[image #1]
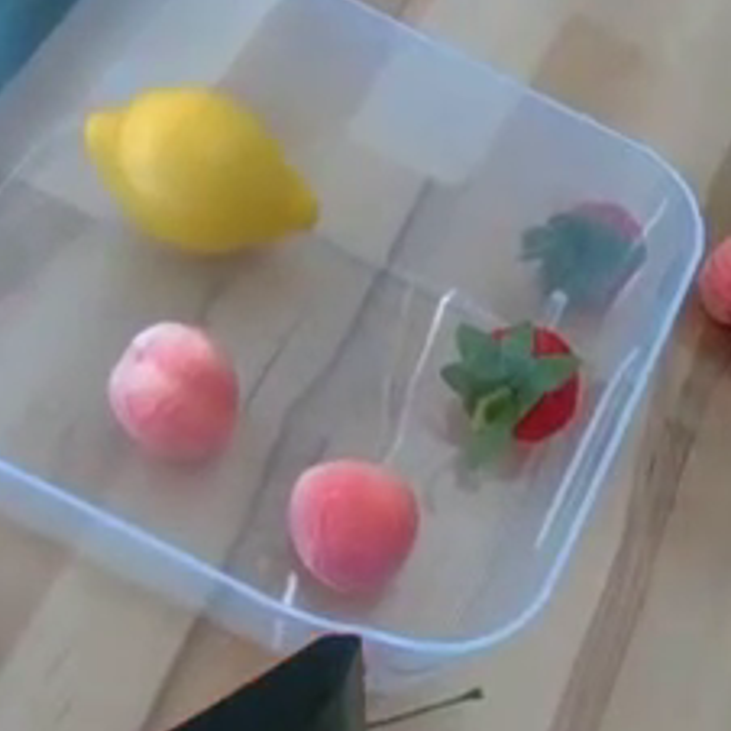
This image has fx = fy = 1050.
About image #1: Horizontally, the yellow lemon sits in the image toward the left.
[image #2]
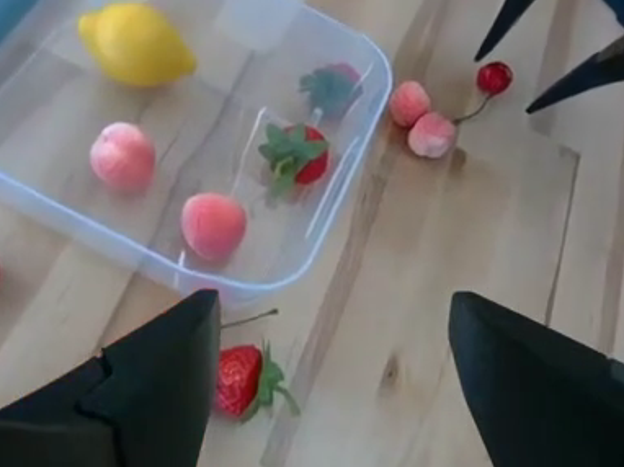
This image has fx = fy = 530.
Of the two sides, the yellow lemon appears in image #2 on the left.
